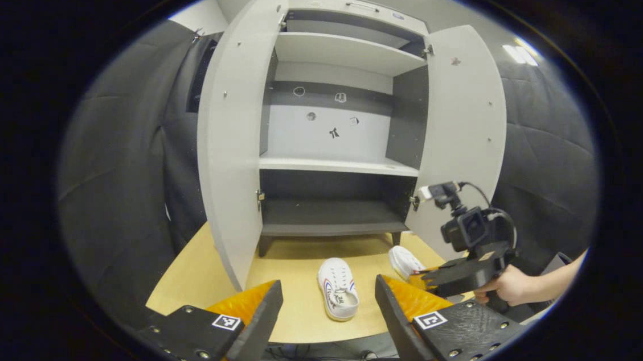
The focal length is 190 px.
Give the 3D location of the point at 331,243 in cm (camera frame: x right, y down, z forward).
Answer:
(3.5, 25.7, 62.0)

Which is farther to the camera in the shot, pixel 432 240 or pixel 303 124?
pixel 303 124

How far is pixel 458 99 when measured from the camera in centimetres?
32.4

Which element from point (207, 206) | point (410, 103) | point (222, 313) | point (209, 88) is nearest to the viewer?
point (222, 313)

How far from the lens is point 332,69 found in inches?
22.71

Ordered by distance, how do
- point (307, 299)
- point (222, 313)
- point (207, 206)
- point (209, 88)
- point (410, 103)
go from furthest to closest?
point (410, 103) → point (307, 299) → point (207, 206) → point (209, 88) → point (222, 313)

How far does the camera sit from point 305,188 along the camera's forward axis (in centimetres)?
71.1

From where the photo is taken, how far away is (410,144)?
54.3 cm

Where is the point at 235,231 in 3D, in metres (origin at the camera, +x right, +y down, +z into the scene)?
(-0.137, 0.090, 0.256)

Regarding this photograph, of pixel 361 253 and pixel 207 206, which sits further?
pixel 361 253

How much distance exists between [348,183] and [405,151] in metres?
0.269

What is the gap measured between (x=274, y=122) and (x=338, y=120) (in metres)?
0.233

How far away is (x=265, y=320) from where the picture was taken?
0.080m

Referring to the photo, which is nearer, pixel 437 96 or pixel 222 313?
pixel 222 313

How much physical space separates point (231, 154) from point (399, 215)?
1.895ft

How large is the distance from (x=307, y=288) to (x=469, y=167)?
550 mm

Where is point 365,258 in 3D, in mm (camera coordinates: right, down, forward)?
(149, 298, 550)

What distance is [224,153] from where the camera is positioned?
204mm

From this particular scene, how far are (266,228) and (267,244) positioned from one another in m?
0.113

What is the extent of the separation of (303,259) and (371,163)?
1.323ft

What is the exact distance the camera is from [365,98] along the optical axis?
0.622m

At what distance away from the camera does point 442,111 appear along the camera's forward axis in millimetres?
391

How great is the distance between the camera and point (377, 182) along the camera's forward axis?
74.1 cm
